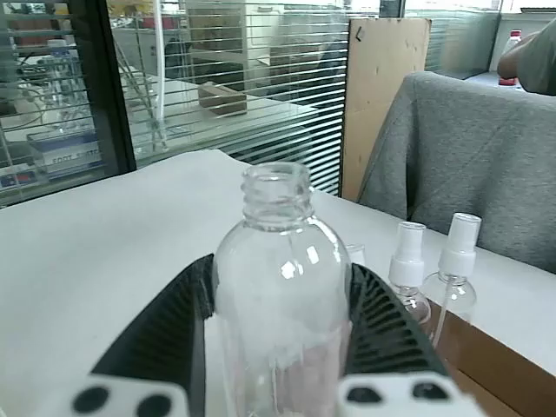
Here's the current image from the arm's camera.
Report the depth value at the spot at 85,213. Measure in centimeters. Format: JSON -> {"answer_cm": 61.8}
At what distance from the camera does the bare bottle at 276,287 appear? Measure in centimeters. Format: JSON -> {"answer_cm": 11.5}
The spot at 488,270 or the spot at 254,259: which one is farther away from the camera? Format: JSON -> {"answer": "spot at 488,270"}
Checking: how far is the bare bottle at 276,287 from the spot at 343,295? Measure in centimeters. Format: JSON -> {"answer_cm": 2.3}
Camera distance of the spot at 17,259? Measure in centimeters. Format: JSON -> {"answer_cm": 51.0}
